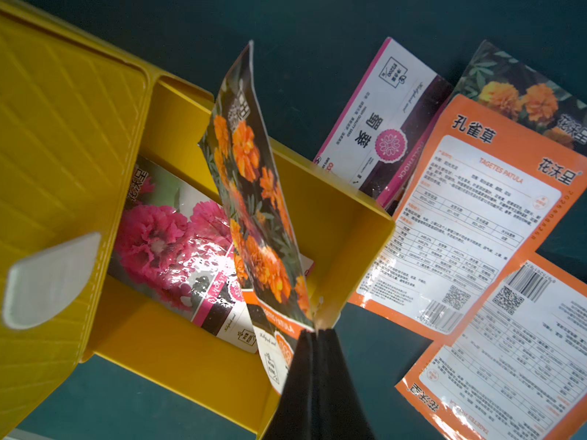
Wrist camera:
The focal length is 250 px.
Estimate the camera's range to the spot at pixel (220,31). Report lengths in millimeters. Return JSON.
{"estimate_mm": 186}
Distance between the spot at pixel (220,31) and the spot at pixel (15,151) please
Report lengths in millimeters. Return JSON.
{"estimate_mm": 156}
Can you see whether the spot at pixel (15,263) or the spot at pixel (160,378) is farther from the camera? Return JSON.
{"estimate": "spot at pixel (160,378)"}
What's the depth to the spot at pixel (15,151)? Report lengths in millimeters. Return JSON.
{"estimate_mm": 84}
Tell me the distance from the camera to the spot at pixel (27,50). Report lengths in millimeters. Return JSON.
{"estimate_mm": 75}
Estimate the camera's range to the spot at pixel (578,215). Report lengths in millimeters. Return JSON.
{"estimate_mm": 189}
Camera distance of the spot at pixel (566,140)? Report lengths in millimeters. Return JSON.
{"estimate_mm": 169}
